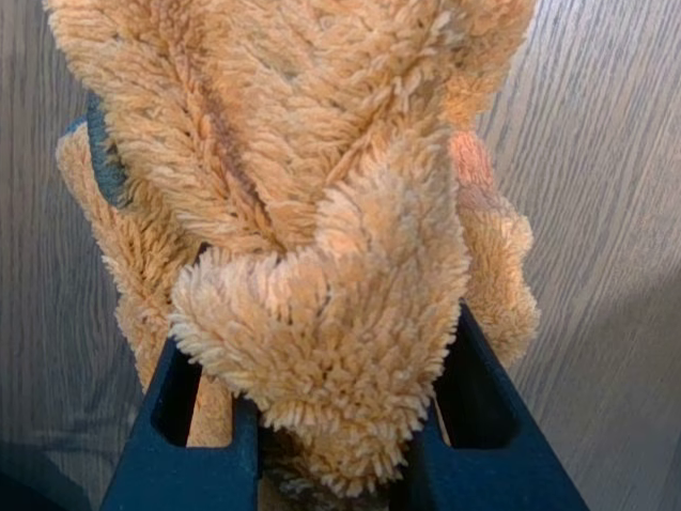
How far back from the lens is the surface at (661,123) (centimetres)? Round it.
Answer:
40 centimetres
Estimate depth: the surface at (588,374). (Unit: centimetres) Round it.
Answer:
46 centimetres
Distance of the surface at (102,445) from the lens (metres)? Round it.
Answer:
0.45 metres
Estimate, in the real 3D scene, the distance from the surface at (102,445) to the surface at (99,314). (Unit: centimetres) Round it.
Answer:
10 centimetres
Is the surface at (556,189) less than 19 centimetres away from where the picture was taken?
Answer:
No
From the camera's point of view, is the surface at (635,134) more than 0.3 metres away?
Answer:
Yes
